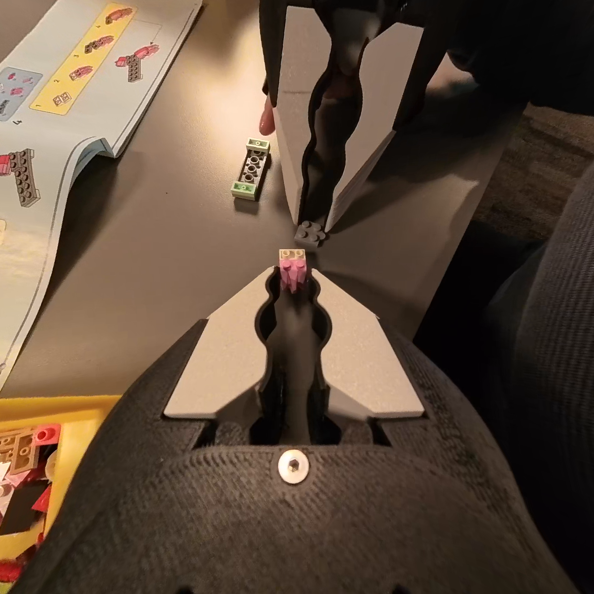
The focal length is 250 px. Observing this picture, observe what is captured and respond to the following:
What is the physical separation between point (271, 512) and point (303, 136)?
15.9 centimetres

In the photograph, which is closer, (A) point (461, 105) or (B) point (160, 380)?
(B) point (160, 380)

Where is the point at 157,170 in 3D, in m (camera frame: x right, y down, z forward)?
(-0.100, -0.091, 0.178)

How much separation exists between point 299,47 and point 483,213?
1208 millimetres

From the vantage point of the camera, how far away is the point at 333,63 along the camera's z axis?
130mm

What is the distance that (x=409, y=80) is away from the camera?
0.124m

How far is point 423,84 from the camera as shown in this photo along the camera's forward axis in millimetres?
123

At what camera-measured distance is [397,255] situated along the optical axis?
0.166m

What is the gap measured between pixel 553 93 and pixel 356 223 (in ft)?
0.684

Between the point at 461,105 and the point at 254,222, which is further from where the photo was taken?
the point at 461,105

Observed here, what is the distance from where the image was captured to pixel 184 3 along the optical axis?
237 millimetres

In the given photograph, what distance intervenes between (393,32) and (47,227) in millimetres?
212

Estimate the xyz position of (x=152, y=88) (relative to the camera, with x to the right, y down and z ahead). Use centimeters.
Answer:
(-11.7, -16.8, 20.1)

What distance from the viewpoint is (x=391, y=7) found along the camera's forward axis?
0.116m

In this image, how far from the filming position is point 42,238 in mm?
146

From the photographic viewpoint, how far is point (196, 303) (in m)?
0.150

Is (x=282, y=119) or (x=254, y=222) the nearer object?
(x=282, y=119)
